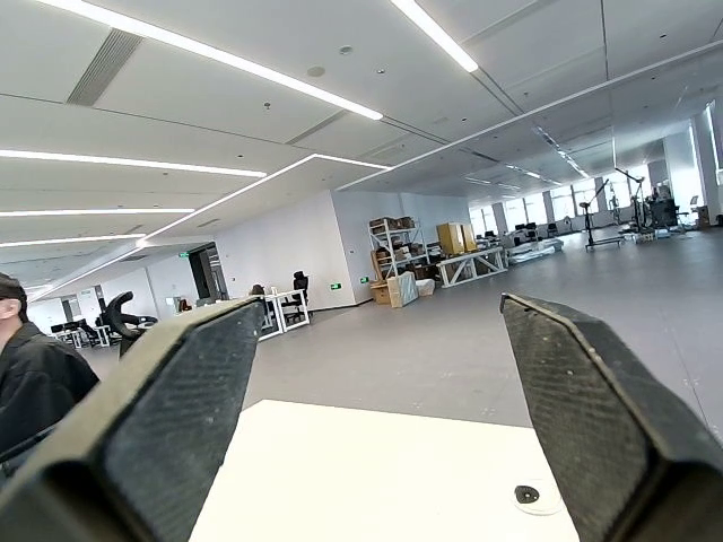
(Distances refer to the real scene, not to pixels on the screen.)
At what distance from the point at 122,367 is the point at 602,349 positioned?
86mm

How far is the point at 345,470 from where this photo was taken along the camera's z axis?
49.7 cm

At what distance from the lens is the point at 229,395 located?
0.269ft

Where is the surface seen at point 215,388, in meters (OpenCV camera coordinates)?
(-0.035, 0.023, 0.075)

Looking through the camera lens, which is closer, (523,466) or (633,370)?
(633,370)

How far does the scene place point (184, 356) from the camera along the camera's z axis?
0.215ft

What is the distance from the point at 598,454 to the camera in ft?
0.199

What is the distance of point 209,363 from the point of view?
73 millimetres

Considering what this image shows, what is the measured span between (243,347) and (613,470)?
0.082m

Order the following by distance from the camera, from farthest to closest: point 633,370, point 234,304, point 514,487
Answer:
point 514,487, point 234,304, point 633,370

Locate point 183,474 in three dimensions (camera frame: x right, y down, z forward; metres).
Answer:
(-0.036, 0.035, 0.064)

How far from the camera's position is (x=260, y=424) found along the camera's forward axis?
2.358ft

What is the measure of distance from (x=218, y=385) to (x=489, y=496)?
0.416 m

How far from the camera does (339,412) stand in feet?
2.249

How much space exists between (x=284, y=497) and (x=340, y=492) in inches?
3.25

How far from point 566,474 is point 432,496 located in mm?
402

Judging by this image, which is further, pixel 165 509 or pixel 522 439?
pixel 522 439

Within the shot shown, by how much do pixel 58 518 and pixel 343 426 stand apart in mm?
626

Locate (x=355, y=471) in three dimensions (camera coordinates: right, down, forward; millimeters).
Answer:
(-31, 265, 492)

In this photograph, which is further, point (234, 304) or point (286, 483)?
point (286, 483)

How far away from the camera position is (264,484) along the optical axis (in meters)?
0.505

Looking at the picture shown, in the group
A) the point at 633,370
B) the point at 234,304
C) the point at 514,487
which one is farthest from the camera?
the point at 514,487

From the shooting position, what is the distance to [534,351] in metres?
0.083
